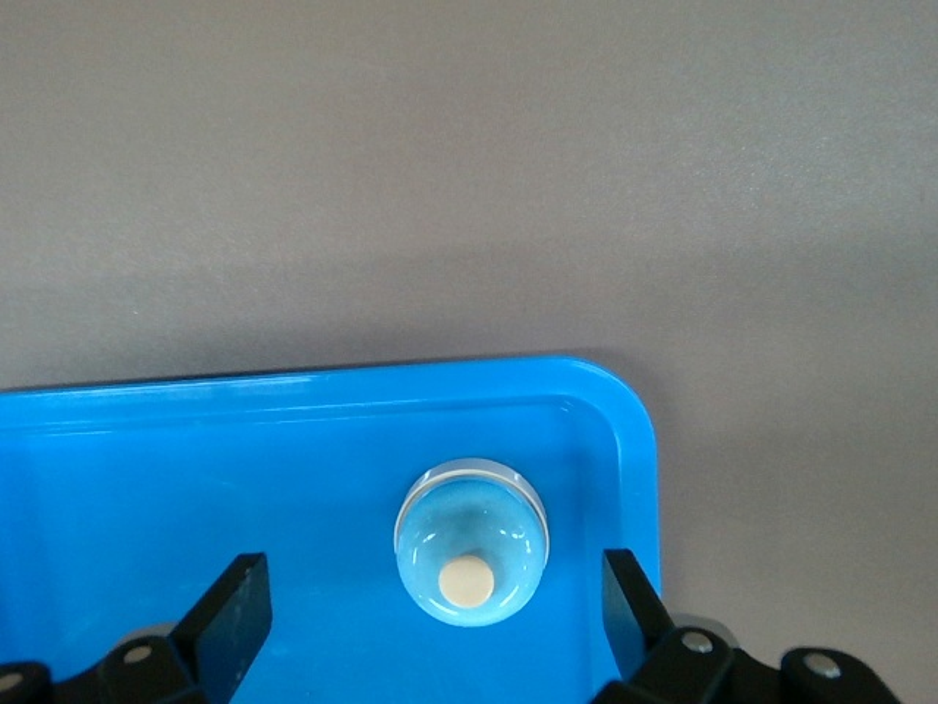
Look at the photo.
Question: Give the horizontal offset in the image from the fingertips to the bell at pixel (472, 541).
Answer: For the fingers to line up with the bell at pixel (472, 541), the hand should shift 0.011 meters to the right.

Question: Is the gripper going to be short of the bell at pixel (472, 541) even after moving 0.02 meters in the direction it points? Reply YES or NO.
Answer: YES

